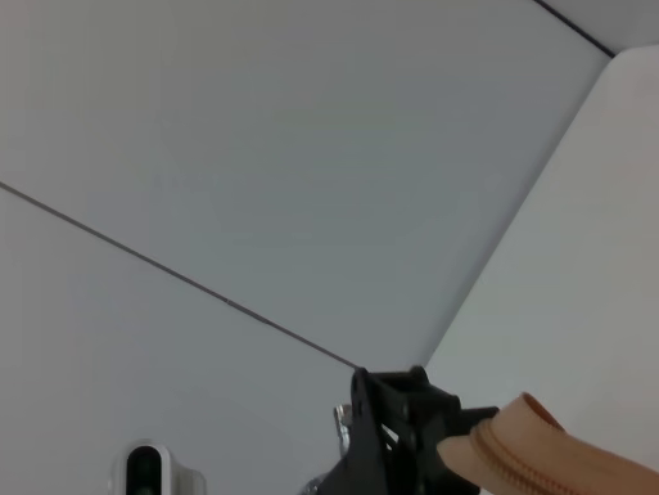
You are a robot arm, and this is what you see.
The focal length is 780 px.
The depth of point (624, 139) is 0.680 m.
The distance from the camera to point (219, 198) is 0.737 m.
From the lens, point (369, 278) is about 0.788 m away.
The camera sees point (395, 307) at a depth of 0.801 m.
The estimated depth of point (635, 372) from the camera is 0.529 m.
